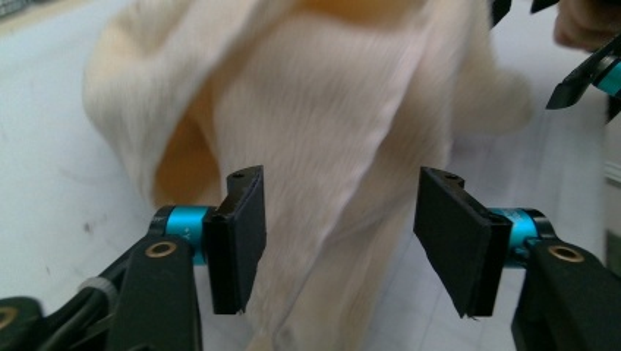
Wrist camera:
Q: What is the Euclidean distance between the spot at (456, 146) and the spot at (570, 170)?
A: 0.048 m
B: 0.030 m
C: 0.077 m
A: C
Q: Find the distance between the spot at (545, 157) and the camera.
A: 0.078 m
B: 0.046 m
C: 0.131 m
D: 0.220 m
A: D
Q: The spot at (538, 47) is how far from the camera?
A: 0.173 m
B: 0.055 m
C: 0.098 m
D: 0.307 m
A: D
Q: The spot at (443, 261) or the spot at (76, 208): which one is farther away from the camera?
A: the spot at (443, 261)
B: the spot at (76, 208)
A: B
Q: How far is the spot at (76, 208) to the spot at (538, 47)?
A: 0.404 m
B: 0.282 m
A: A
